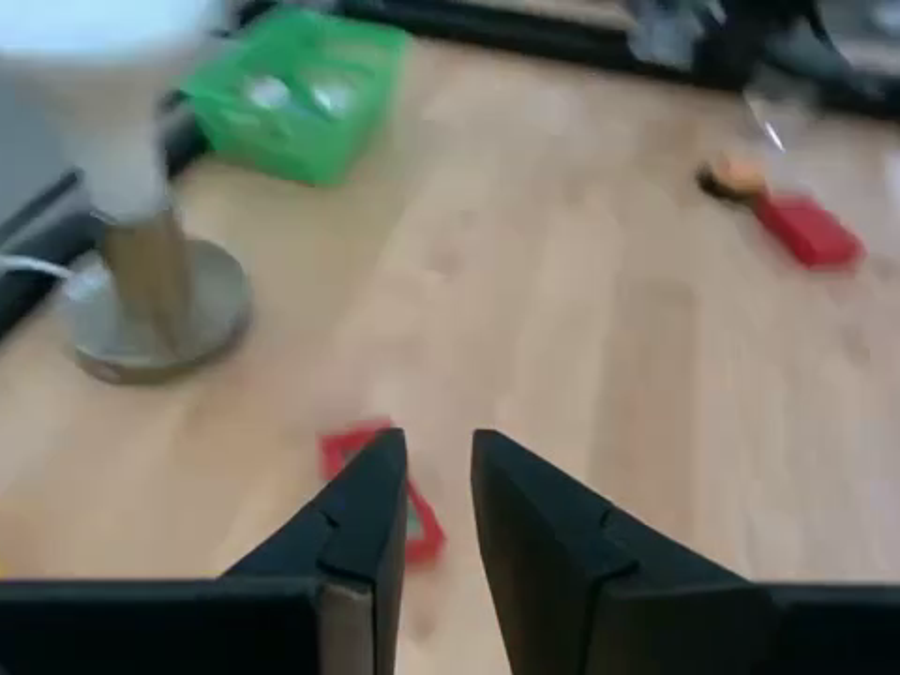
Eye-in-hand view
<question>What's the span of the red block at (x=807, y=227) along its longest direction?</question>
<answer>0.06 meters</answer>
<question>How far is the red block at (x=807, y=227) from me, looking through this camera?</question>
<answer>0.38 meters</answer>
